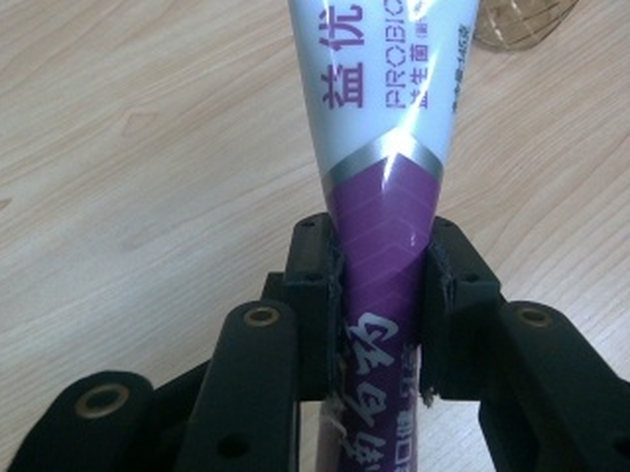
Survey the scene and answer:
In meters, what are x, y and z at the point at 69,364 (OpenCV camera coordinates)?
(-0.112, 0.059, 0.199)

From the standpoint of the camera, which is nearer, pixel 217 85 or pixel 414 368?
pixel 414 368

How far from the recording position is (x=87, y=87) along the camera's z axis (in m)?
0.24

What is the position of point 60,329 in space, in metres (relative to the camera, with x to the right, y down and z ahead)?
(-0.119, 0.044, 0.204)

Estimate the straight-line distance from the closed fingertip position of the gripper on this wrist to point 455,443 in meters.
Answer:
0.13

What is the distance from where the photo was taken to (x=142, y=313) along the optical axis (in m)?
0.21

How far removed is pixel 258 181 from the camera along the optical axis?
0.23 m

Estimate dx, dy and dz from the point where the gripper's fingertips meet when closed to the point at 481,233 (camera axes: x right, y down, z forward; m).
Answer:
(0.073, -0.009, 0.108)

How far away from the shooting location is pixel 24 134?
9.04 inches

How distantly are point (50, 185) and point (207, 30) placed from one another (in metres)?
0.12

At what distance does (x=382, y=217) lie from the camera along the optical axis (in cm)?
8.5

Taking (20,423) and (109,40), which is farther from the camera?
(109,40)

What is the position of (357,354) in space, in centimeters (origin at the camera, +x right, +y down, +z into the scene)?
(0.9, 2.5, 9.1)

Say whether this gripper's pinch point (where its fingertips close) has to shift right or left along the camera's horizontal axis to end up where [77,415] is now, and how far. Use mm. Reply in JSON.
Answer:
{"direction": "left", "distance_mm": 45}

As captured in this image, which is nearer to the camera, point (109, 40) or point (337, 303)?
point (337, 303)

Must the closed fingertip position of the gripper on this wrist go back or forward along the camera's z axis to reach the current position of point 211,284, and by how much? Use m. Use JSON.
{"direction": "forward", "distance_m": 0.098}

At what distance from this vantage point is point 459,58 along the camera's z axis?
0.267 ft

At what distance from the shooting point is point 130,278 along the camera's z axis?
8.29 inches

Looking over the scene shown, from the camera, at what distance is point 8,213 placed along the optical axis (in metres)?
0.22

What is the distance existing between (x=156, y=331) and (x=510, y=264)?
179 millimetres

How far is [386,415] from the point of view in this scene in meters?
0.09

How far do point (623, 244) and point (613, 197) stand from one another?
2.7 cm

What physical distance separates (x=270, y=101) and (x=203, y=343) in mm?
133

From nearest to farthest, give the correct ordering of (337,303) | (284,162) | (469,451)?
(337,303), (469,451), (284,162)

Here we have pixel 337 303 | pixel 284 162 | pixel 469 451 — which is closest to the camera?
pixel 337 303

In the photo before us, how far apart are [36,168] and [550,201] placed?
0.27m

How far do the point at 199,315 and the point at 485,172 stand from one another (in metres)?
0.17
